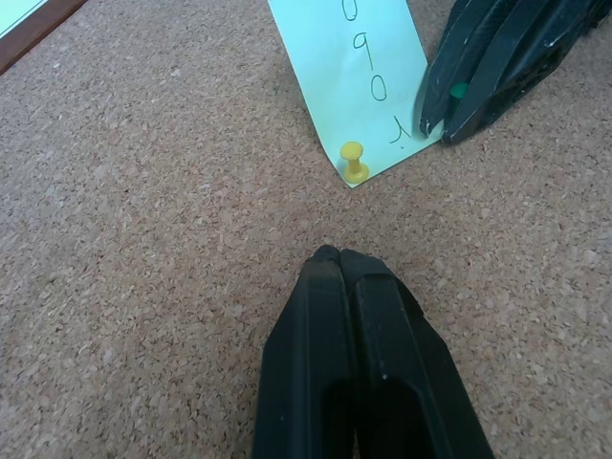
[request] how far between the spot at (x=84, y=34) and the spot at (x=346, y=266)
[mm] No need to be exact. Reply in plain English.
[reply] Straight line: 179mm.
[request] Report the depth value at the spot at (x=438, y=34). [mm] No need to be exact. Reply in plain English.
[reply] The depth is 154mm.
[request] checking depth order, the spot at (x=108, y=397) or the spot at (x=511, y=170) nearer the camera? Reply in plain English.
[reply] The spot at (x=108, y=397) is nearer.
